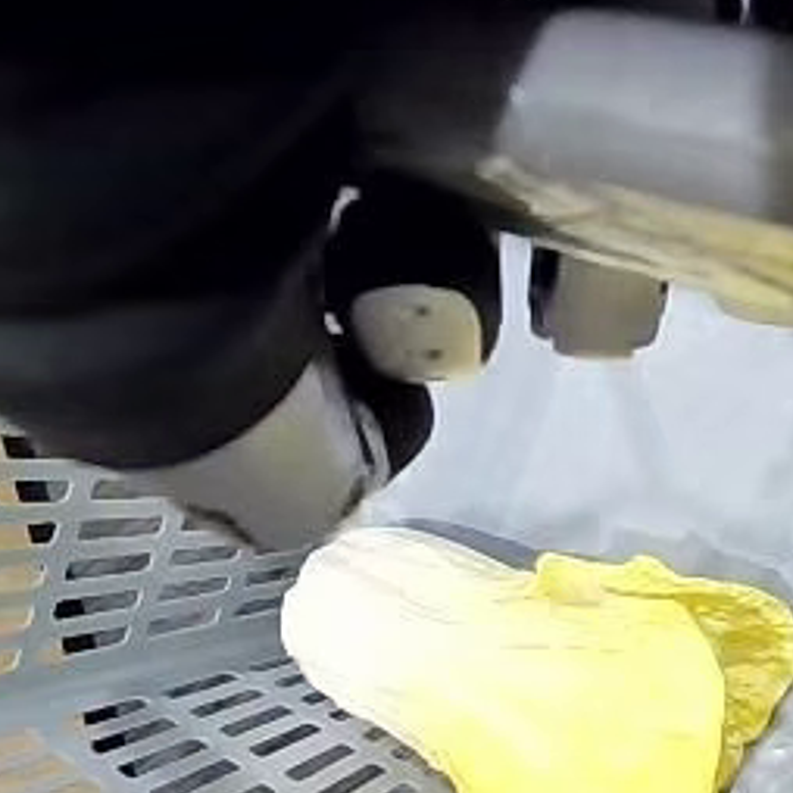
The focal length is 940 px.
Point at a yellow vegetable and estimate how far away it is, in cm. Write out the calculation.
Position in the image: (585, 694)
Opposite edges: (308, 675), (722, 784)
Size in pixels = √((722 − 308)² + (784 − 675)²) = 428 px
Physical size ≈ 13.8 cm
Distance from the camera = focal length × physical size / size in pixels = 940 × 13.8 / 428 = 30.3 cm
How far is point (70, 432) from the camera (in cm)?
7.8
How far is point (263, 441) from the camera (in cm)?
8.8
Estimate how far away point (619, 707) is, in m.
0.288
